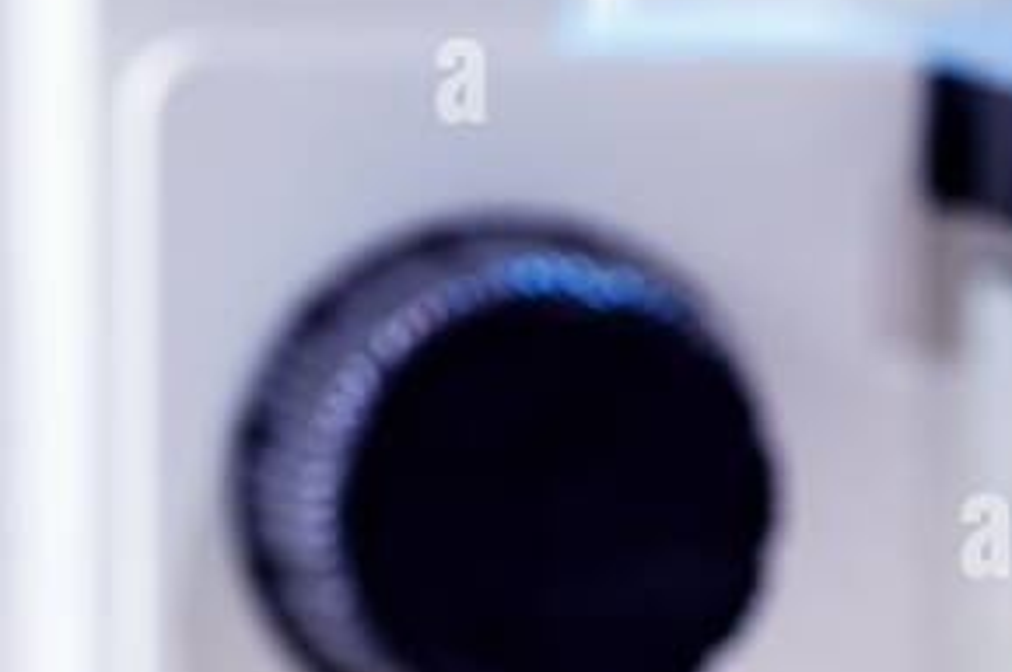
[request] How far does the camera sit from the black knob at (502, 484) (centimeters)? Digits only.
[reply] 69.0
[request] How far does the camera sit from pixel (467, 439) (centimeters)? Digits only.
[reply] 69.0
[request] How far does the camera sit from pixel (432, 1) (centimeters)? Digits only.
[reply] 71.5
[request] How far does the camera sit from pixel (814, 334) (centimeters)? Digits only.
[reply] 71.5
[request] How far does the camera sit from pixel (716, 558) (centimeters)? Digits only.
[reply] 69.6
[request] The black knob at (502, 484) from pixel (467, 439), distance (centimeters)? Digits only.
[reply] 0.4
